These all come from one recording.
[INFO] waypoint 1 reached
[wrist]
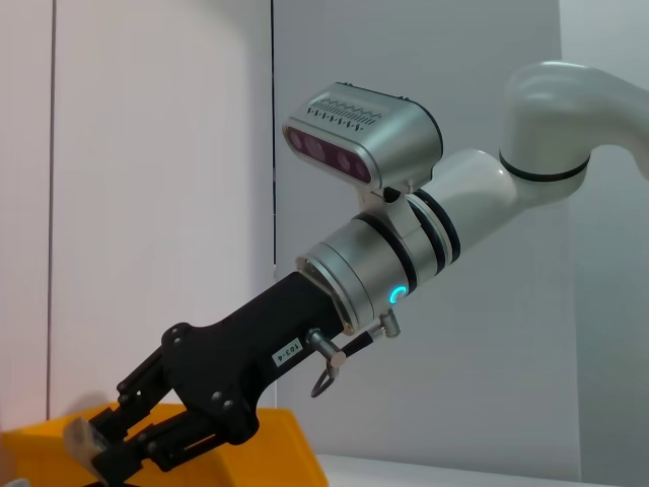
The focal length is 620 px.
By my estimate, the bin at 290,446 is 0.53m from the camera.
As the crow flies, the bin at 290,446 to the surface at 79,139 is 0.34m.
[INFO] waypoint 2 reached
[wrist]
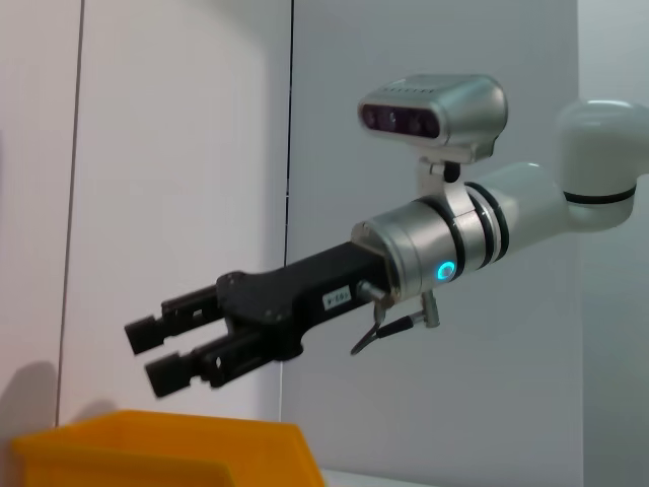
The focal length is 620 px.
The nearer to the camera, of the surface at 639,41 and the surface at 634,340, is the surface at 634,340.
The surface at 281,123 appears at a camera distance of 0.91m.
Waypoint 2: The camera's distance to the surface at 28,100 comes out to 0.51m.
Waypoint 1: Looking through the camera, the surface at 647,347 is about 1.58m away.
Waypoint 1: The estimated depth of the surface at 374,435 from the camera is 0.83m.
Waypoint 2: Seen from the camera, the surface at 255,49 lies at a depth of 0.84m.
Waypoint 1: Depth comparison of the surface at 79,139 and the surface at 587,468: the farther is the surface at 587,468.
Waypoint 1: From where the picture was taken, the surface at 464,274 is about 0.80m away.
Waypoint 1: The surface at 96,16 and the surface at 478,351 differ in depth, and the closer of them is the surface at 96,16.
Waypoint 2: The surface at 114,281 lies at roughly 0.59m from the camera.
